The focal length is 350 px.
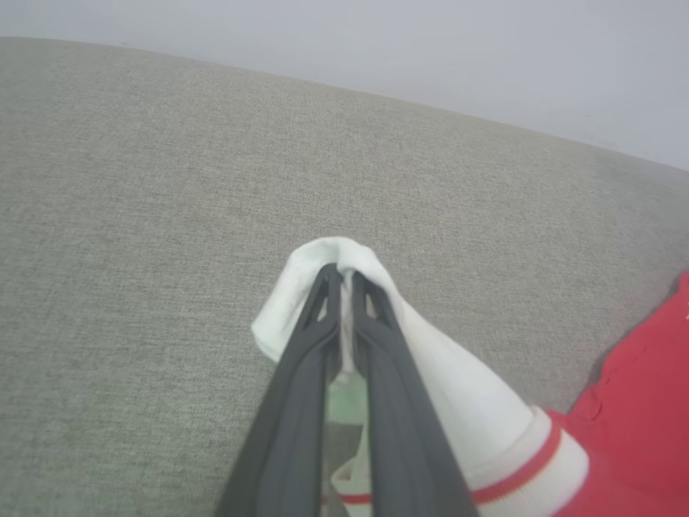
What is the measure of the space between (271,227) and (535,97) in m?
0.554

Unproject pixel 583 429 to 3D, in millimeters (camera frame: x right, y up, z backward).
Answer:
(125, -89, -177)

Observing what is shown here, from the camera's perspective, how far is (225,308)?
18.6cm

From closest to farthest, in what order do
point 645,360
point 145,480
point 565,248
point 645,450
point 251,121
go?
point 145,480 → point 645,450 → point 645,360 → point 565,248 → point 251,121

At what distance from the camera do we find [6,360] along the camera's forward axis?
0.508 ft

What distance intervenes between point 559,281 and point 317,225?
175 mm

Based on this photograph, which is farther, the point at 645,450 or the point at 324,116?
the point at 324,116

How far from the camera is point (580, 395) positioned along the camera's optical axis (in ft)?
0.637

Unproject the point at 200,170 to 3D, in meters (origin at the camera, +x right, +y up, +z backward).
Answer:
(-0.099, 0.061, -0.247)

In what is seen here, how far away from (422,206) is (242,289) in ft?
0.476

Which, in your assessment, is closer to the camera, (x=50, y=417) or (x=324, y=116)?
(x=50, y=417)

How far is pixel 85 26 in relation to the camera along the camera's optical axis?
1.633ft

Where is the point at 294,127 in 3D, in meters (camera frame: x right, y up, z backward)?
(-0.043, 0.114, -0.304)

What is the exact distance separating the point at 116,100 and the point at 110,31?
333 mm

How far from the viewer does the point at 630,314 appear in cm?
23.7

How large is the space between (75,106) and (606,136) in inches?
30.74

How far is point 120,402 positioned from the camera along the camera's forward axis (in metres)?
0.153

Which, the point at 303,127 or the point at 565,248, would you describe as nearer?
the point at 565,248

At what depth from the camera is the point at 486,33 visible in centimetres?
48.9

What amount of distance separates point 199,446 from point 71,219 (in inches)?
5.85

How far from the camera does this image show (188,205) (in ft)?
0.738

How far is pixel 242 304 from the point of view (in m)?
0.189

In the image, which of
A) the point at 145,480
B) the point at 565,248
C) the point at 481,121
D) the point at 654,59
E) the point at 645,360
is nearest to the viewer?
the point at 145,480
